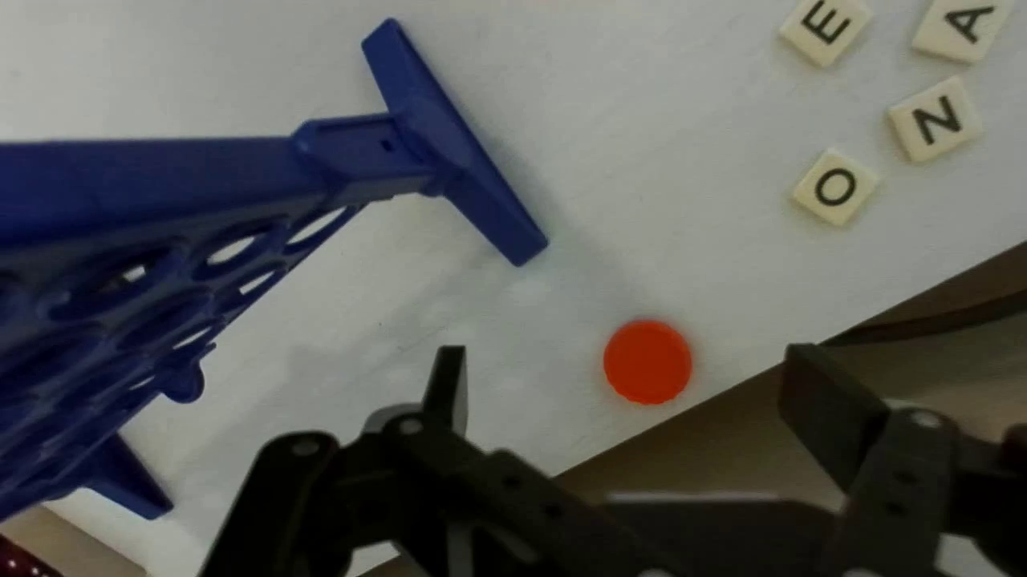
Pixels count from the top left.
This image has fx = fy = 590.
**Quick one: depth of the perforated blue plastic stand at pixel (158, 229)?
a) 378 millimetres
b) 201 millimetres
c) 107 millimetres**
c

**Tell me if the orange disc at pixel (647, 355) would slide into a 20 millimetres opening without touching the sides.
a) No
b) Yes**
a

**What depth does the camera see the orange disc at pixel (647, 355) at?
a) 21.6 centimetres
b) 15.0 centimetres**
a

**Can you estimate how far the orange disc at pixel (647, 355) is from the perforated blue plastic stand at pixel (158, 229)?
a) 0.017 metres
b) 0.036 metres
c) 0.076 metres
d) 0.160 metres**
d

